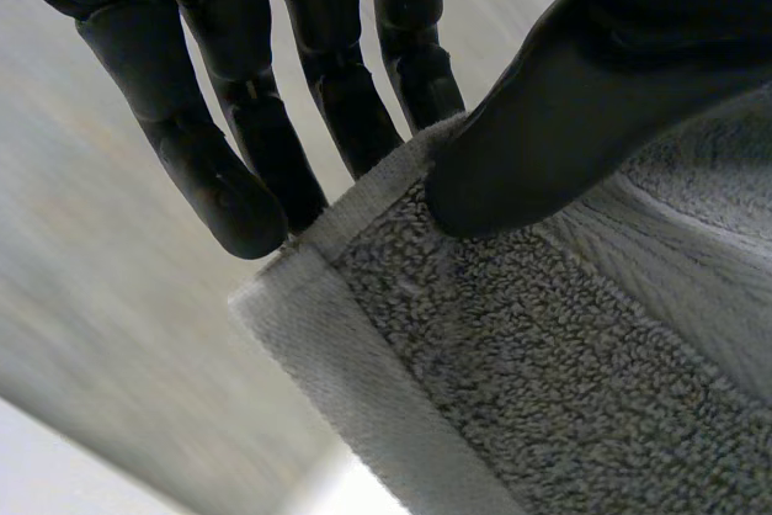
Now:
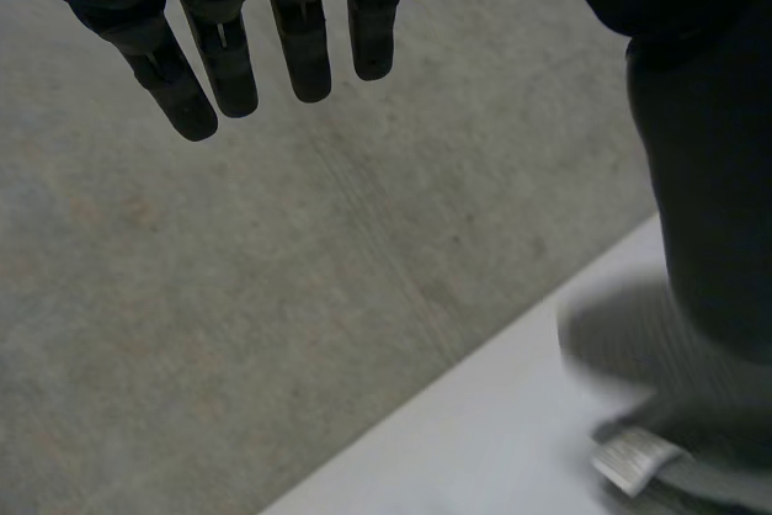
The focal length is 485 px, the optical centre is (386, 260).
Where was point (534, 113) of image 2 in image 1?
out of view
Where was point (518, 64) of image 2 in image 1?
out of view
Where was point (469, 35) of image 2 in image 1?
out of view
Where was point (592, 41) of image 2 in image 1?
out of view
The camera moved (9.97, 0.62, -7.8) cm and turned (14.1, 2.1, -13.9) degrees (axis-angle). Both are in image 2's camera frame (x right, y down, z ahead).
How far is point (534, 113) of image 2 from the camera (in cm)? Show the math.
Same point in image 1: out of view, so can't triangulate
Depth by eye: about 76.6 cm
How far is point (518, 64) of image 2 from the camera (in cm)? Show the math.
Same point in image 1: out of view, so can't triangulate
Depth by eye: about 76.4 cm
